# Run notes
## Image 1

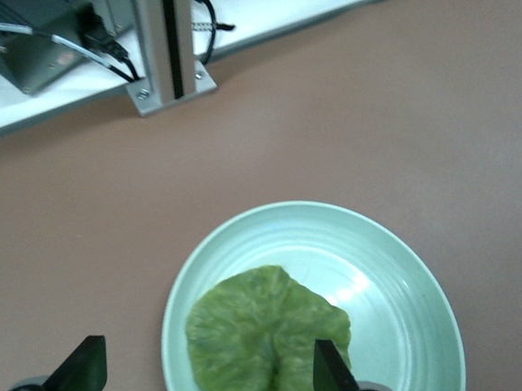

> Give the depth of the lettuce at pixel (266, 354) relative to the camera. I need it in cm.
24 centimeters.
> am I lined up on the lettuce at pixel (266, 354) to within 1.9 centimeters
No.
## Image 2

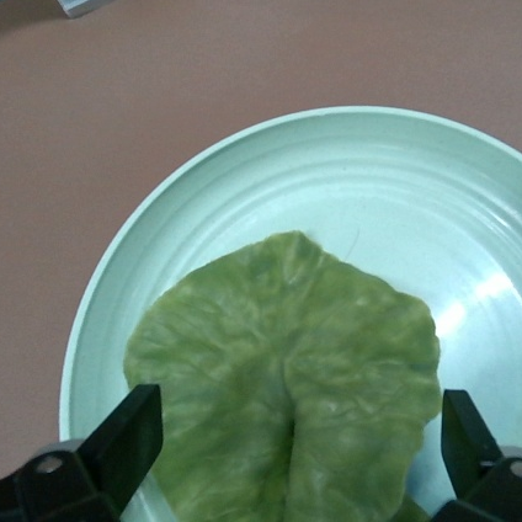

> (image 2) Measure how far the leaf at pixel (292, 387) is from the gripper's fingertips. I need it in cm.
1 centimeter.
